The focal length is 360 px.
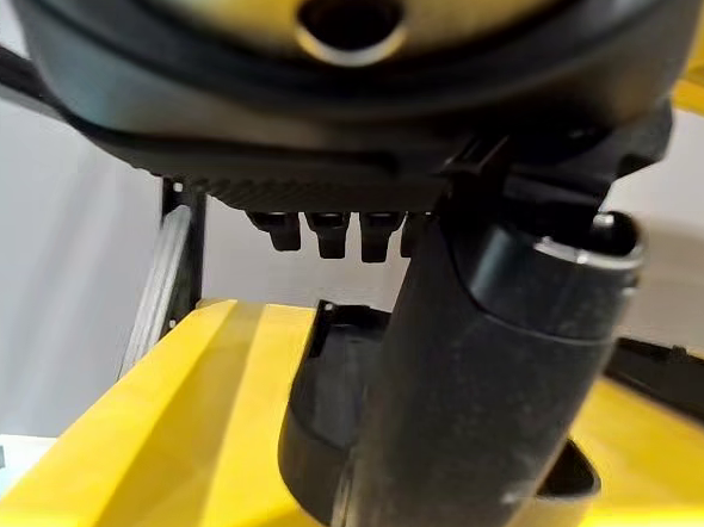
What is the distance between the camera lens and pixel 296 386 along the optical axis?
0.518 ft

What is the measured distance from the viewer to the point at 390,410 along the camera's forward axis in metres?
0.07

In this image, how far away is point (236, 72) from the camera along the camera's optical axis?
0.150ft

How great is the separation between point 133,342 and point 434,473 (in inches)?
16.26

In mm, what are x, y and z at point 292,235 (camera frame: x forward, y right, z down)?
(150, -24, -11)

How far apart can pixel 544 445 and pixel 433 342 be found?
2.6 centimetres

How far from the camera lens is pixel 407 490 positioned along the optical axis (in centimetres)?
6.8

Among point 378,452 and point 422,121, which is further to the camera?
point 378,452

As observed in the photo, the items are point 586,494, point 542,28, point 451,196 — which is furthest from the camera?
point 586,494

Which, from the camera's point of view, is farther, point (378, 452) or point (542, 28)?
point (378, 452)

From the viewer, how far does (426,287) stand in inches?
2.40

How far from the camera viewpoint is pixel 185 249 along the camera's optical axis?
0.46 meters

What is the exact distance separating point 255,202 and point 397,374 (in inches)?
1.90

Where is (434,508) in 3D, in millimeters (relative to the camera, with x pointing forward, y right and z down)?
(67, 16, 47)

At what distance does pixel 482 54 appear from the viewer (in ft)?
0.14

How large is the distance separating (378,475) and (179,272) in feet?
1.41

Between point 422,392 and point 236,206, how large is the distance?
5.9cm

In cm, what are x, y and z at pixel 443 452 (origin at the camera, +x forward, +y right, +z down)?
(6.3, 1.6, 3.4)

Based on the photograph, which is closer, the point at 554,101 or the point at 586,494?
the point at 554,101

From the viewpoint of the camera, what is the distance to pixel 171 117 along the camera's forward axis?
2.07 inches

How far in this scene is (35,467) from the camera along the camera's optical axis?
144 mm

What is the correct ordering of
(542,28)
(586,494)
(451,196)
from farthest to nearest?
1. (586,494)
2. (451,196)
3. (542,28)

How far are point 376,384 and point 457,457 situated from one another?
0.02 meters
